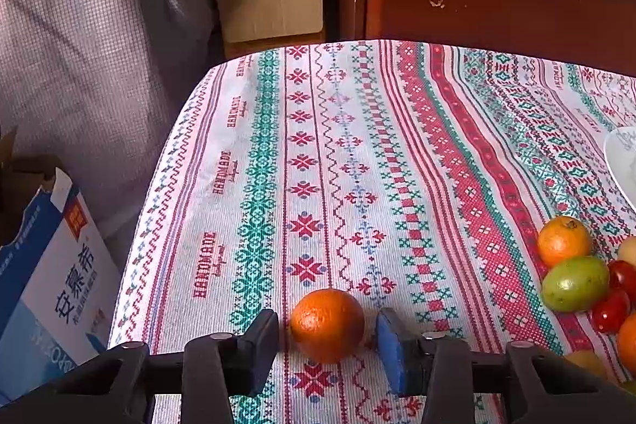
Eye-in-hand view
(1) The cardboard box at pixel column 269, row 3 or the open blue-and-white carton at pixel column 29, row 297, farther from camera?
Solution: cardboard box
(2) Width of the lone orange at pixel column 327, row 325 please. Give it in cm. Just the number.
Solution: 3.0
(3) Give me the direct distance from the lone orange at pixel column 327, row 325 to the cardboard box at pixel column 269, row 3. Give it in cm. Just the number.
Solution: 42.6
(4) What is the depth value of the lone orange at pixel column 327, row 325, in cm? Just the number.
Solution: 15.0
